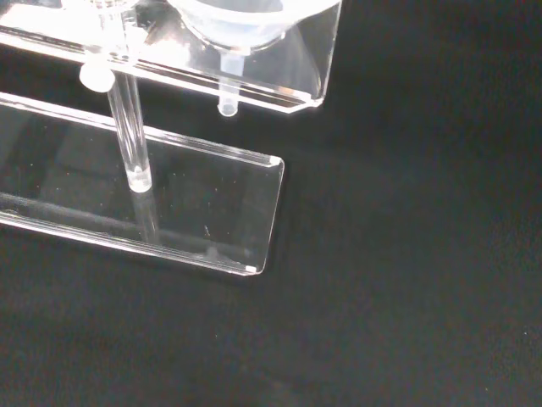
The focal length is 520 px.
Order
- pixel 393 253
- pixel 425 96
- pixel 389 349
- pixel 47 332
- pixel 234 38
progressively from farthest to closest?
pixel 425 96 → pixel 393 253 → pixel 389 349 → pixel 47 332 → pixel 234 38

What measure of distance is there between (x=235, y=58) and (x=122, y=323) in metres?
0.202

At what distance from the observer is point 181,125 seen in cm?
40.1

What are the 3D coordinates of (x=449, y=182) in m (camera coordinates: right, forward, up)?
(0.140, 0.413, 0.017)

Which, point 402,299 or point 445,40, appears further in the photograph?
point 445,40

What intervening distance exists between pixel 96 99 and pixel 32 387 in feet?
0.689

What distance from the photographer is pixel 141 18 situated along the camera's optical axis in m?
0.205

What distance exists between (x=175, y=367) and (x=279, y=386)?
6.6 cm

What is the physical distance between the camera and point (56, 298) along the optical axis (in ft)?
1.088

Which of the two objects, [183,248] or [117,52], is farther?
[183,248]

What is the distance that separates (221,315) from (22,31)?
0.681 ft

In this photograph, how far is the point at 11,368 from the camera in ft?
1.020

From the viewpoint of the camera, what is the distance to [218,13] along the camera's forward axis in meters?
0.175

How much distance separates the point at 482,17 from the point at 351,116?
7.39 inches

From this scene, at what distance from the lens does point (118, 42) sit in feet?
0.668

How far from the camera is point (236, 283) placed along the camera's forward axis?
1.156 ft

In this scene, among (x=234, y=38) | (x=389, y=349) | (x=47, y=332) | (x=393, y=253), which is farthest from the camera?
(x=393, y=253)

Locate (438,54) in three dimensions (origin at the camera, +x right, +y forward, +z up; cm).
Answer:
(14.9, 47.1, 13.5)

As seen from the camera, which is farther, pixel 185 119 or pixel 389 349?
pixel 185 119

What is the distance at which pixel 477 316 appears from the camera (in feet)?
1.205

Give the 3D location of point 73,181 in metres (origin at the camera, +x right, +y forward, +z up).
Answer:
(-0.140, 0.366, 0.016)

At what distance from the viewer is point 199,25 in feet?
0.627

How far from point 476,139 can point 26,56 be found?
14.48 inches
